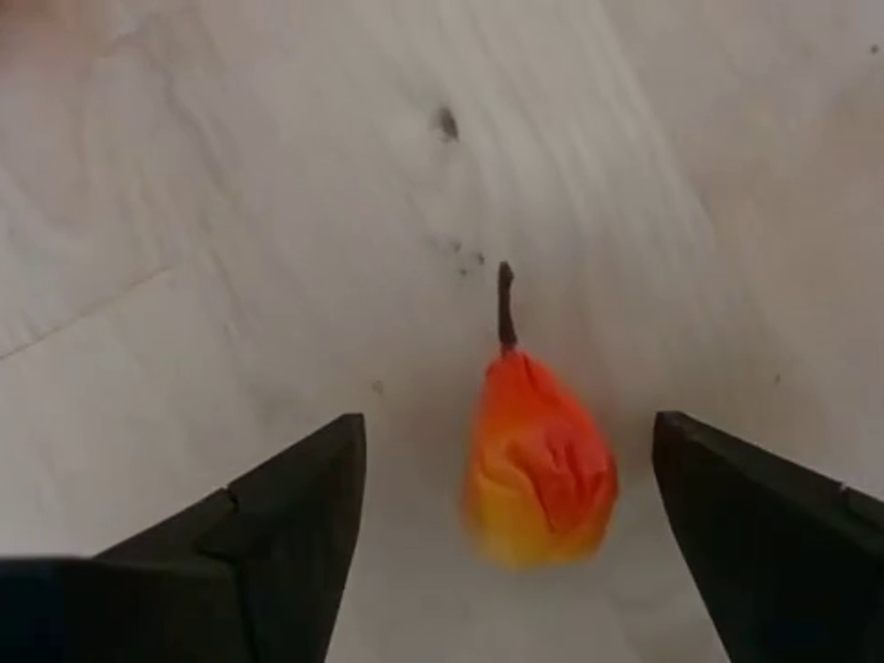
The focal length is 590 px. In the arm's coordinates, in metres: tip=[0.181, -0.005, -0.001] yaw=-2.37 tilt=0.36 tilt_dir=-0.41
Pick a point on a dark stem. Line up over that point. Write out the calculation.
Dark stem: at (507, 314)
Going straight down, the gripper lands at: (506, 435)
Gap right in the picture: about 0.000 m
Gap up in the picture: about 0.021 m
Picture right, in the arm's axes = (cos(yaw), sin(yaw)) = (cos(-2.37), sin(-2.37)) = (-0.717, -0.697)
Picture up, in the arm's axes = (-sin(yaw), cos(yaw)) = (0.697, -0.717)
Move = gap right * picture right + gap up * picture up = 0.000 * (-0.717, -0.697) + 0.021 * (0.697, -0.717) = (0.015, -0.015) m
New position = tip + move = (0.181, -0.005) + (0.015, -0.015) = (0.196, -0.020) m
Length of the move = sqrt(0.015^2 + (-0.015)^2) = 0.021 m
Already lined up (within 0.02 m)? 0.021 >= 0.02, so no
